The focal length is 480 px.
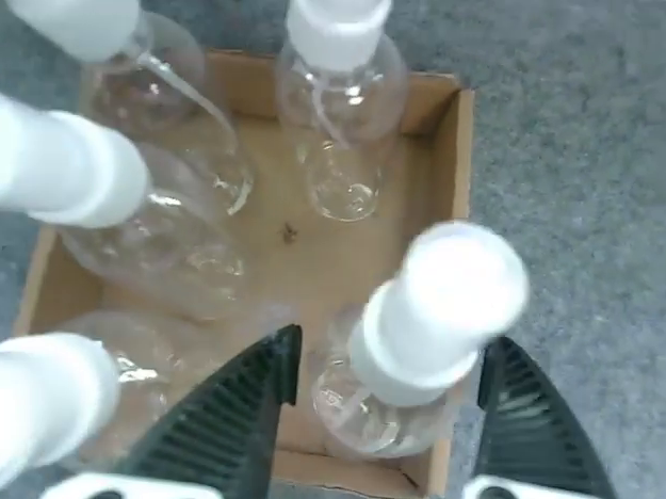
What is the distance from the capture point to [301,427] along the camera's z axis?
19.8cm

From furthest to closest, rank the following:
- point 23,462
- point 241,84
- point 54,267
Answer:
point 241,84 > point 54,267 > point 23,462

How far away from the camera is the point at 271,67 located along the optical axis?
0.660ft

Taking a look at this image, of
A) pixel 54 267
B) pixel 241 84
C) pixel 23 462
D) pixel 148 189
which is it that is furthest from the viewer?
pixel 241 84

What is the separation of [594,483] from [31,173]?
103 mm

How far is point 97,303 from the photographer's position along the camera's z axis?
0.690ft

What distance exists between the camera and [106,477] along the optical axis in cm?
7.3

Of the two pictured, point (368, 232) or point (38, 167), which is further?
point (368, 232)

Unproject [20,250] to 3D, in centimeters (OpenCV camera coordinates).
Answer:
(-14.2, 0.0, 22.3)

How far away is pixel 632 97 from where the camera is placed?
0.774ft

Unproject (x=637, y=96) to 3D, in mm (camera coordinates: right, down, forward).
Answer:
(152, -76, 236)

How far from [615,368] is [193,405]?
0.601 feet

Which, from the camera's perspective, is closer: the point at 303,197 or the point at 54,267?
the point at 54,267

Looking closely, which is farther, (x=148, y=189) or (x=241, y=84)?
(x=241, y=84)

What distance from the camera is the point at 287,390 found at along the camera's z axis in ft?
0.37

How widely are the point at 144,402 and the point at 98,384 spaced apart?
1.35 inches

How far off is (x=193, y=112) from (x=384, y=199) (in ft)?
0.33

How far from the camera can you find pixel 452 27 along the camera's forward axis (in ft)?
0.82

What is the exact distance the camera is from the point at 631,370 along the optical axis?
0.20m

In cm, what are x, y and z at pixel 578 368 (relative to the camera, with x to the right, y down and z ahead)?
(10.4, 5.1, 20.2)

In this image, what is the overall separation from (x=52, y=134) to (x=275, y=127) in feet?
0.53

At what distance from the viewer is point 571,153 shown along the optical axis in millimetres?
229

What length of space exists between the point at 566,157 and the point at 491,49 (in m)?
0.07
